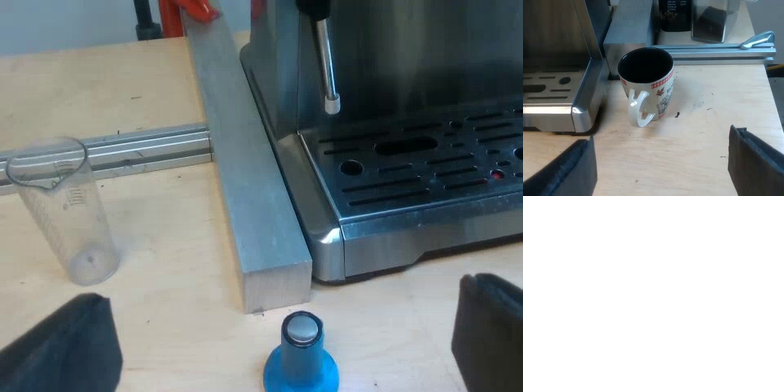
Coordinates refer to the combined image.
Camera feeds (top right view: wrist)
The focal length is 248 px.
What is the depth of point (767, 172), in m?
0.081
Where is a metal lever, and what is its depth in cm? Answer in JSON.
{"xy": [757, 39], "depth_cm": 48.2}
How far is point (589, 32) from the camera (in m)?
0.424
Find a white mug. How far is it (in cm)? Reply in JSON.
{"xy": [646, 85], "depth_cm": 33.9}
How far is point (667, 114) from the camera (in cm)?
42.9
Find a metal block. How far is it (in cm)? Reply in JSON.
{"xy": [627, 28], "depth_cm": 47.6}
